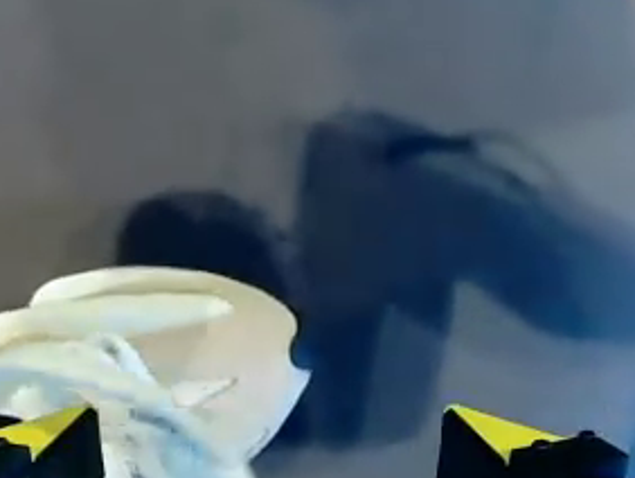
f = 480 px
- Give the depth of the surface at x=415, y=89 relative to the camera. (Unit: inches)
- Approximately 10.8 inches
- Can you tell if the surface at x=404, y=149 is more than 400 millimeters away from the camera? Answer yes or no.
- No
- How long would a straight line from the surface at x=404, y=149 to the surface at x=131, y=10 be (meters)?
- Approximately 0.171 meters
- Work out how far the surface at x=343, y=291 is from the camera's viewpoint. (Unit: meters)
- Approximately 0.250 meters
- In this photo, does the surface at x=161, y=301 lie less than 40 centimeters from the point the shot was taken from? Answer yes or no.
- Yes
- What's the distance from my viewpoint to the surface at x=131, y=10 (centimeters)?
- Approximately 21.6 centimeters
